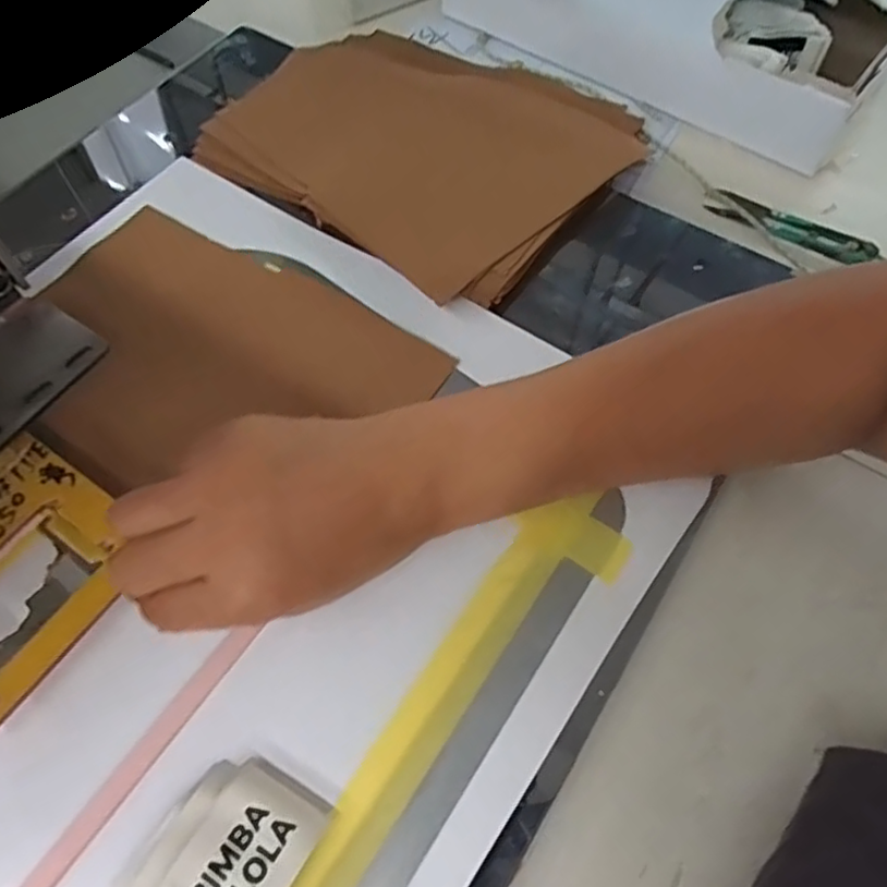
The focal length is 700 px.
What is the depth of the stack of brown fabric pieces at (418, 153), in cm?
46.9
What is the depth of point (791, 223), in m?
0.44
